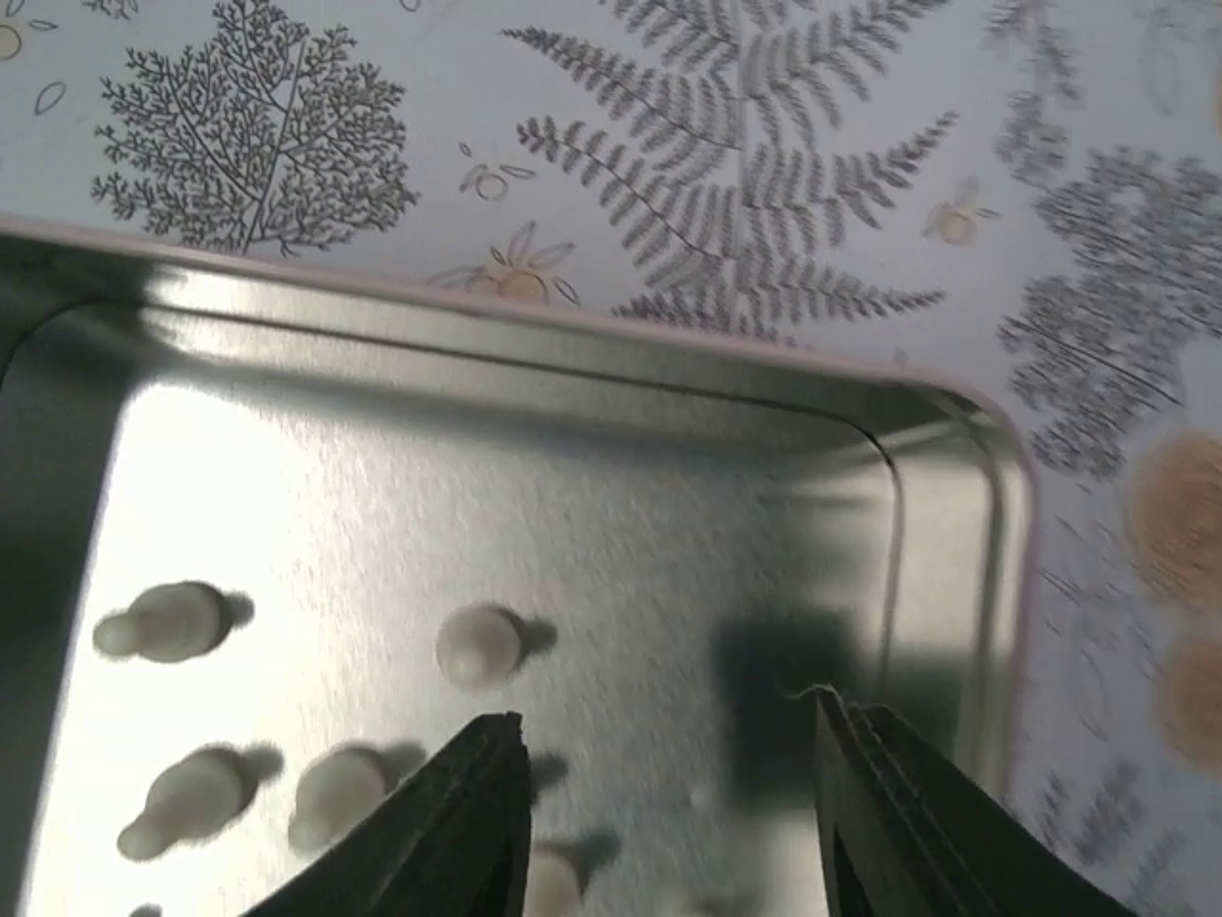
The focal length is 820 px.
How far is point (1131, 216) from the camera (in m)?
0.194
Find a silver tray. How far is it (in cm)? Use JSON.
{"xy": [369, 449], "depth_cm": 16.4}
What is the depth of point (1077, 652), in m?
0.185
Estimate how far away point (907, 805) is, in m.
0.072
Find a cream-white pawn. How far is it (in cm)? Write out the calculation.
Position in the image: (201, 791)
Edges: (163, 773), (201, 837)
Span in the image = √((201 − 163)² + (837 − 773)²) = 74 px
True span ≈ 1.3 cm
Distance from the camera = focal length × true span ÷ span in the image = 820 × 1.3 ÷ 74 = 14.4 cm
